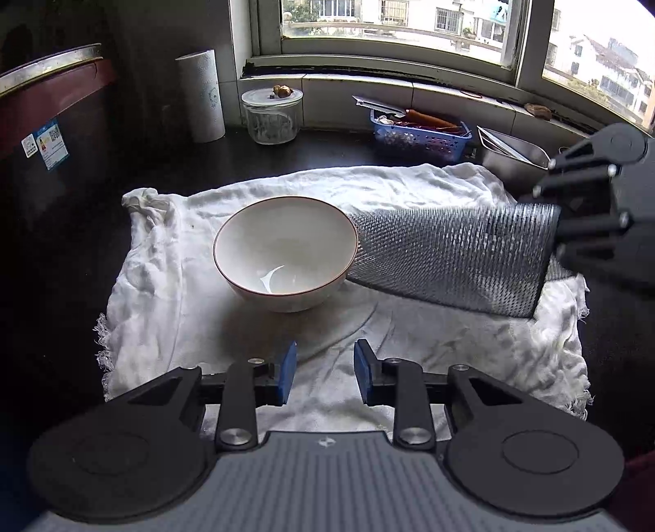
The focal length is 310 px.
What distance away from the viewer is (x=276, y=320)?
0.853 feet

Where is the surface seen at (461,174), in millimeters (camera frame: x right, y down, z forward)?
(207, -148, 416)

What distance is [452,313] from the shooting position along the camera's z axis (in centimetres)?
26.0

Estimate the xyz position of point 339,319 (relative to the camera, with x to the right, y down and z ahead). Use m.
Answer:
(0.012, 0.041, 0.260)

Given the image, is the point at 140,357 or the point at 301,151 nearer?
the point at 140,357

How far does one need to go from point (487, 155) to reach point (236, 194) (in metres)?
0.37

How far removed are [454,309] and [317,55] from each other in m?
0.52

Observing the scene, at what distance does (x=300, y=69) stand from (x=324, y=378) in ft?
1.82

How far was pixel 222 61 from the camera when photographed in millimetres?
452

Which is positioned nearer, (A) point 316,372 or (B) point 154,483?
(B) point 154,483

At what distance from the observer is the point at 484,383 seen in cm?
7.8

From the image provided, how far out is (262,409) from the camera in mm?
207

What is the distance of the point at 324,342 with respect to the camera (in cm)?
24.4

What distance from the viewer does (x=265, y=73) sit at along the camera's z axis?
0.51 m

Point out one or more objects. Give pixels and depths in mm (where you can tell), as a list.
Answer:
- lidded glass jar (270, 113)
- steel tray (511, 159): 376 mm
- white cloth (164, 294): 268 mm
- paper roll (200, 96): 449 mm
- white bowl (283, 252): 279 mm
- blue basket (422, 134): 420 mm

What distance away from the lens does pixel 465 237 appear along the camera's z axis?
209mm

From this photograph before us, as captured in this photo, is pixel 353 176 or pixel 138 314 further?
pixel 353 176

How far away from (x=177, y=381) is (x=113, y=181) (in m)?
0.52
